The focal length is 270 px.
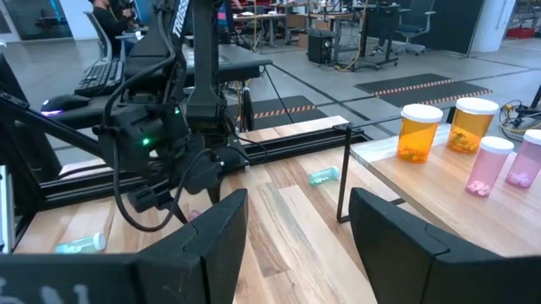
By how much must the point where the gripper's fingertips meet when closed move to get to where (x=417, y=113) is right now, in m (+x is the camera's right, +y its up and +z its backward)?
(0.163, 0.067, -0.220)

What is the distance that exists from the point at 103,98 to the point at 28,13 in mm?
5166

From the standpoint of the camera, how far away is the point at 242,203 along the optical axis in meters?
0.092

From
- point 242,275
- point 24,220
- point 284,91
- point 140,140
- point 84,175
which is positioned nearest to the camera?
point 140,140

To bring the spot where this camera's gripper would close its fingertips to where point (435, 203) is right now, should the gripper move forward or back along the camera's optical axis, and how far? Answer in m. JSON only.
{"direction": "forward", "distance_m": 0.178}

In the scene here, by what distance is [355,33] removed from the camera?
4.861m

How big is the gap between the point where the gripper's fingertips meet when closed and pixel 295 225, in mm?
374

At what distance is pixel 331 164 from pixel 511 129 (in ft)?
9.179

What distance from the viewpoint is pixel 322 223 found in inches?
18.49

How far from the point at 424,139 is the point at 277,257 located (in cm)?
26.2

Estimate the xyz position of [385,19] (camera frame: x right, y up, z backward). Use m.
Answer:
(1.713, 2.068, -4.189)

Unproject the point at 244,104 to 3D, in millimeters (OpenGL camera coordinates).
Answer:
(-147, 249, -1380)

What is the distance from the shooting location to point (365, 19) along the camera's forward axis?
166.32 inches

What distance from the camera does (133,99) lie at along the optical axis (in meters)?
0.353

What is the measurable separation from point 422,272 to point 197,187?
35.7 cm

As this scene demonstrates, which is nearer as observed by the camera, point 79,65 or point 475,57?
point 79,65

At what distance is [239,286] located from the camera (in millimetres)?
372

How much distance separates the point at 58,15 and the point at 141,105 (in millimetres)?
5760

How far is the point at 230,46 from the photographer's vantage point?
4.058 ft

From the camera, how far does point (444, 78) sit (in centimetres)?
381.9

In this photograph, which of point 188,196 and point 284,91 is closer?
point 188,196

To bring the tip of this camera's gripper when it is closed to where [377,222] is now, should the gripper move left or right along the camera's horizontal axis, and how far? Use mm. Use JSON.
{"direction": "right", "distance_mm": 21}

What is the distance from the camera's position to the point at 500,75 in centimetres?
385.3

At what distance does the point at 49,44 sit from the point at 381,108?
547.2 centimetres

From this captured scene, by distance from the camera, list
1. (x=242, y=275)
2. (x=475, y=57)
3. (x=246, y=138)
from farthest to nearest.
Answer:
(x=475, y=57)
(x=246, y=138)
(x=242, y=275)

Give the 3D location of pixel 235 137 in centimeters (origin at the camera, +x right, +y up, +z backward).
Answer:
(-9.8, 4.2, -69.5)

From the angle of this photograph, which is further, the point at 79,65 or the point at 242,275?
the point at 79,65
